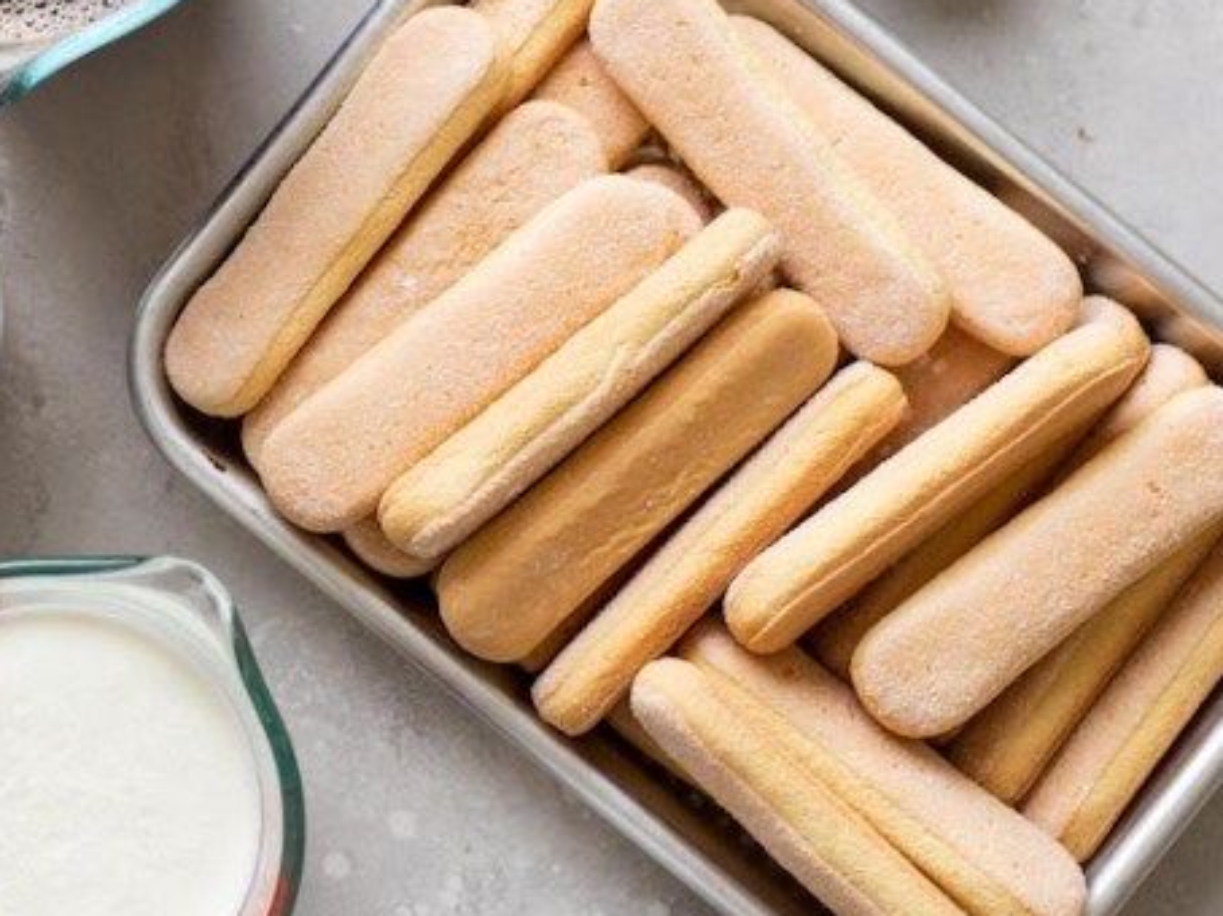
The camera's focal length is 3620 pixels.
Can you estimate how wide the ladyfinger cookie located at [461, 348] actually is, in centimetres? about 2.4 cm
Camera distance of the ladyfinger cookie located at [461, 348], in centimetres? about 80.1 cm
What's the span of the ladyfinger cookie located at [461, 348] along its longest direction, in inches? about 4.3 in
